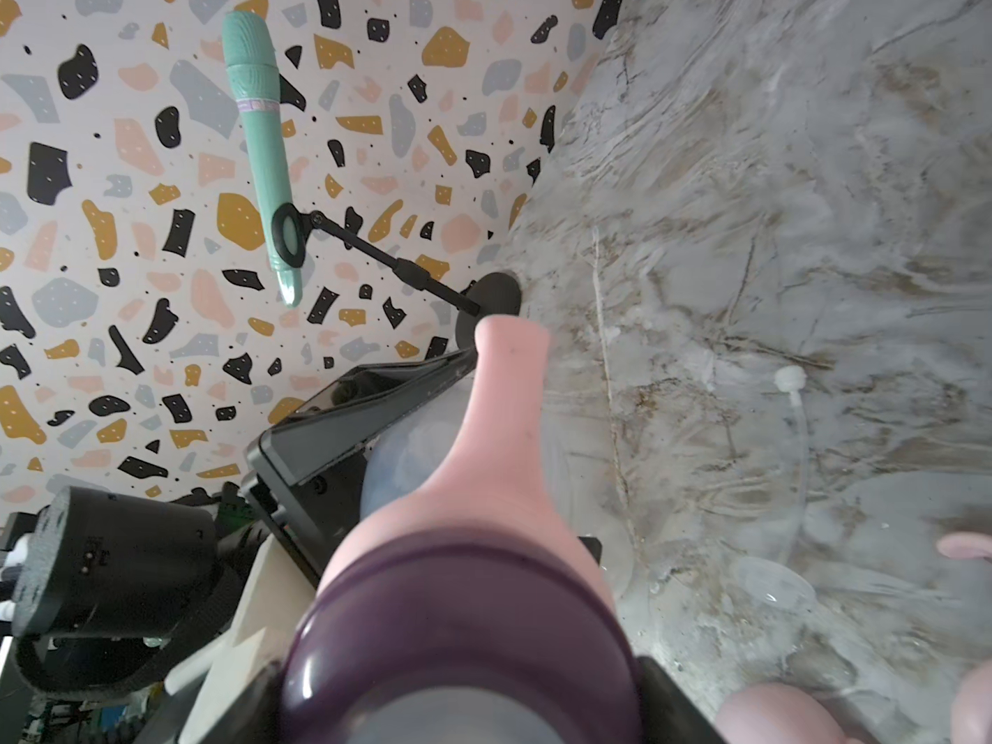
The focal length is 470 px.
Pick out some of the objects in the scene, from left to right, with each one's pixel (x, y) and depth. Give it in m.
- turquoise marker: [254, 75], 0.412 m
- black ring stand: [495, 292], 0.621 m
- clear plastic spoon: [773, 583], 0.314 m

